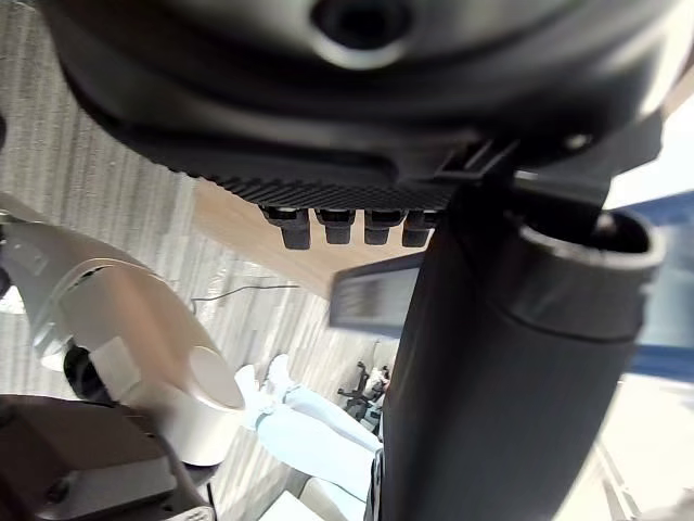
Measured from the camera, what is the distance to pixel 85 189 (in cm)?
67.0

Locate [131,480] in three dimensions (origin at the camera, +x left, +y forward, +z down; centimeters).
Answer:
(12.3, 17.1, 10.9)

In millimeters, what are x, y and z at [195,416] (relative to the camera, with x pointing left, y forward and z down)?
(130, 255, 110)

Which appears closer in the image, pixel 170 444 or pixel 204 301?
pixel 170 444

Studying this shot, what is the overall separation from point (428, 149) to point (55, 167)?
84.0 centimetres

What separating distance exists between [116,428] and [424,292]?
22.7 cm

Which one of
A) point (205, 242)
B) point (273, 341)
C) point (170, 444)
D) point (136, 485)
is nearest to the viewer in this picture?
point (136, 485)

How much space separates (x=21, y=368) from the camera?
699 mm

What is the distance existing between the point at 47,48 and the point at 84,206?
291 mm

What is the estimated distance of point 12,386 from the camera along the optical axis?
696 mm

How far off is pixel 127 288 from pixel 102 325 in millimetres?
36

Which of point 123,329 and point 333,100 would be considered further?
point 123,329

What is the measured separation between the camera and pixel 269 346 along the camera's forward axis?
1552 millimetres

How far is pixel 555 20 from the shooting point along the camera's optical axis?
3.3 cm

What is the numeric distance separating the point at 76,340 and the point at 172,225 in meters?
0.710

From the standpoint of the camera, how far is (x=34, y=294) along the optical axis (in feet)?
0.951

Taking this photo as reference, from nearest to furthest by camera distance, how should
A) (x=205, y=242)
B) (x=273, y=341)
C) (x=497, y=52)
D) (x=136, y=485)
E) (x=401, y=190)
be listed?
(x=497, y=52) → (x=401, y=190) → (x=136, y=485) → (x=205, y=242) → (x=273, y=341)

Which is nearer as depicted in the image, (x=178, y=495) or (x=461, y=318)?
(x=461, y=318)

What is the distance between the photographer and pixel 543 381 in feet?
0.157

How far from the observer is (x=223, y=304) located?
1176 millimetres

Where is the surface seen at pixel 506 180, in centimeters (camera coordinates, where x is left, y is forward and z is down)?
(-2.3, 5.0, -1.5)

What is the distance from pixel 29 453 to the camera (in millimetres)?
142

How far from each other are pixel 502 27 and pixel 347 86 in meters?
0.019
